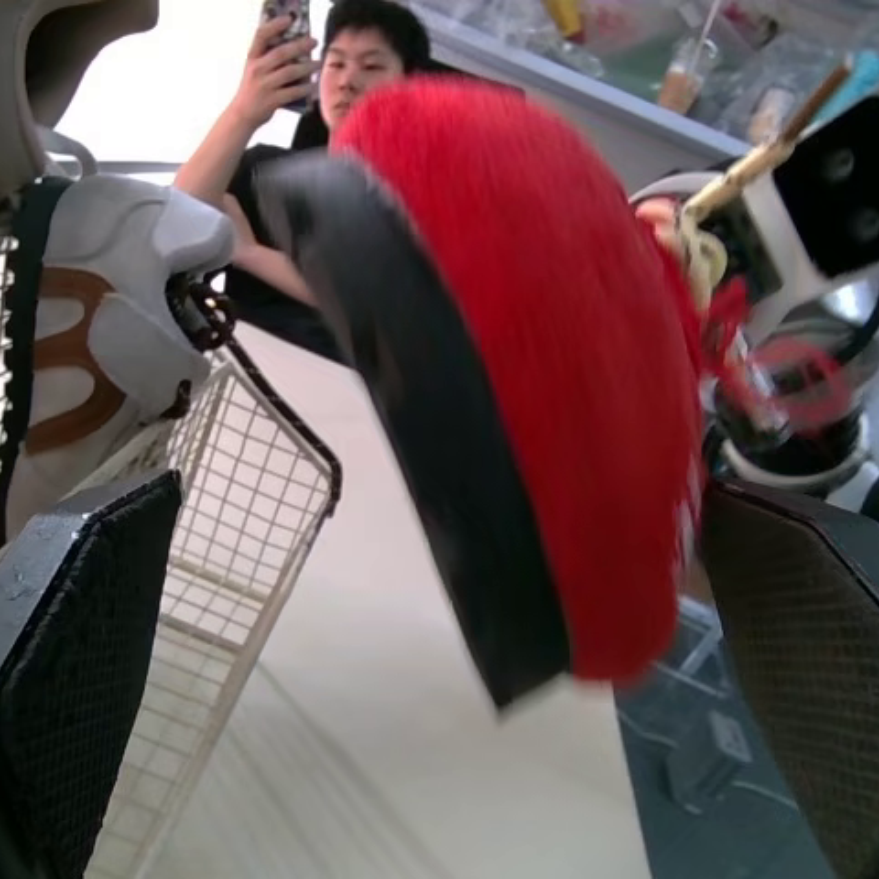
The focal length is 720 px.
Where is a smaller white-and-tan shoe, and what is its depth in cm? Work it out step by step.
Location: (108, 310)
Edge pixels: (7, 355), (208, 375)
Size in the image = √((208 - 7)² + (375 - 355)²) = 202 px
Actual size ≈ 6.5 cm
Distance from the camera = focal length · actual size / size in the image = 720 · 6.5 / 202 = 23.2 cm
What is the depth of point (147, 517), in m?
0.086
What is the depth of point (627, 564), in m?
0.087
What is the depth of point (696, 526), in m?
0.090
